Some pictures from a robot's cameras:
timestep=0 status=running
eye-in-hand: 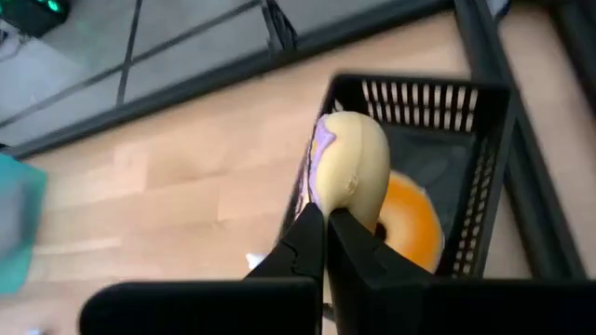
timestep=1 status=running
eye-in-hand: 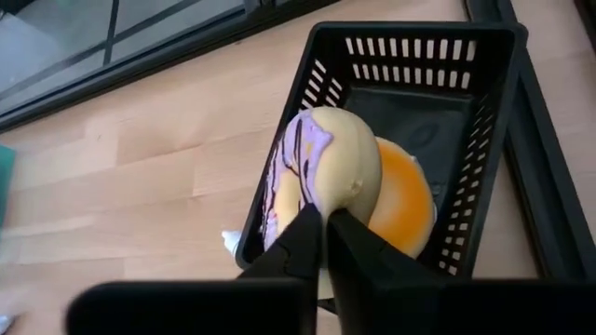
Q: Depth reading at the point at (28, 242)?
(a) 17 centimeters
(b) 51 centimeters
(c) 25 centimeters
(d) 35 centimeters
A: d
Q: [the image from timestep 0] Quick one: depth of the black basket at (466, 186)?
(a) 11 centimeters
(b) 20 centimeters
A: b
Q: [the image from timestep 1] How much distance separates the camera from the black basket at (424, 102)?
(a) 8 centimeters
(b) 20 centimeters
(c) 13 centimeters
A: b
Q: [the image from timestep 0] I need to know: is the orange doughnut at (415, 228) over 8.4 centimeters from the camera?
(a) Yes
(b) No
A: a
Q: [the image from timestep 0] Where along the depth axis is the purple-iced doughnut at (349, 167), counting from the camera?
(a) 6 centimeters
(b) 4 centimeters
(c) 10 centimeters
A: c
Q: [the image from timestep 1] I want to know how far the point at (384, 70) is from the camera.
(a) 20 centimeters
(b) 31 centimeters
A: a
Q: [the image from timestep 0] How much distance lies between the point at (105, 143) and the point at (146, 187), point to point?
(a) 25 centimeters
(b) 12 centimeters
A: b
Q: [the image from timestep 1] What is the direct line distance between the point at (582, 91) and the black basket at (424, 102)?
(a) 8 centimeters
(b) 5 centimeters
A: a
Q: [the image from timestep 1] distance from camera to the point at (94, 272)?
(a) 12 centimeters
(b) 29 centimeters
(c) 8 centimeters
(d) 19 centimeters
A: b
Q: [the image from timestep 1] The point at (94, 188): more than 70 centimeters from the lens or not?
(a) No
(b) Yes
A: a
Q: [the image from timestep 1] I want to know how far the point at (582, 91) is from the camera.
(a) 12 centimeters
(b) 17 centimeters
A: b
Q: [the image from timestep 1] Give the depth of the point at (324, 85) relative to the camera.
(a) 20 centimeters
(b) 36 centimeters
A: a
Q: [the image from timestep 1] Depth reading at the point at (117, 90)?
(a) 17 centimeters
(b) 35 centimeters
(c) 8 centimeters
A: b
